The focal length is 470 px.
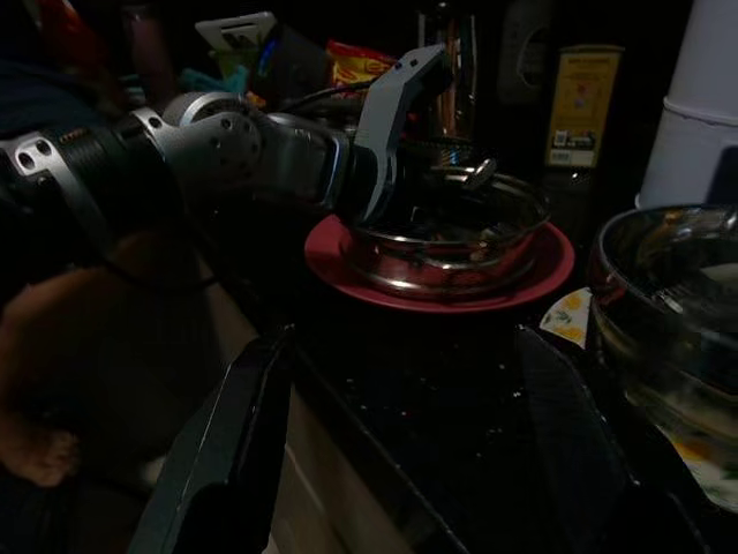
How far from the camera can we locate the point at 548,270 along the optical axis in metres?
0.328

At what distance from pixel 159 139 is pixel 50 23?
877 millimetres

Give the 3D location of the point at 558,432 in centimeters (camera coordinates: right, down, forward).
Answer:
(3.5, 3.0, 8.6)

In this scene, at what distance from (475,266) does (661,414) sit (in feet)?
0.418

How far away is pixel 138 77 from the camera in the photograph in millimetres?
1069

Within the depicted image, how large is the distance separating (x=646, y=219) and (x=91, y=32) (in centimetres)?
107.1

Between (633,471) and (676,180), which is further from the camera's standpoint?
(676,180)

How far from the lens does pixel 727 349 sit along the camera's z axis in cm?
16.8

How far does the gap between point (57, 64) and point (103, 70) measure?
0.559 feet

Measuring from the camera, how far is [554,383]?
9.0cm

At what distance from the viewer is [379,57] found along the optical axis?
0.856m

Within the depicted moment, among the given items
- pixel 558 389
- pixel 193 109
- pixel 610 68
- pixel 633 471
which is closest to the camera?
pixel 633 471

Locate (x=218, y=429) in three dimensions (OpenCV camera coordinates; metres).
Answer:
(-0.023, 0.025, 0.072)

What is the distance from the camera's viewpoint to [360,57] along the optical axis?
2.824 feet

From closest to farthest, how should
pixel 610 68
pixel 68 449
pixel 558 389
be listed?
pixel 558 389
pixel 610 68
pixel 68 449

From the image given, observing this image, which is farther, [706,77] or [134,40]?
[134,40]

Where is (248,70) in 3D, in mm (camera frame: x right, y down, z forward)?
(-277, -455, 1079)

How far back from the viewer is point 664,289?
237 millimetres

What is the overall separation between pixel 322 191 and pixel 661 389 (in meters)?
0.209

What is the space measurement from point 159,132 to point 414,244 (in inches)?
6.03

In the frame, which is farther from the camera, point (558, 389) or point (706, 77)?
point (706, 77)

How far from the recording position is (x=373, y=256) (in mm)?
317

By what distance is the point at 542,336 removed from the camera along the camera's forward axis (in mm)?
99
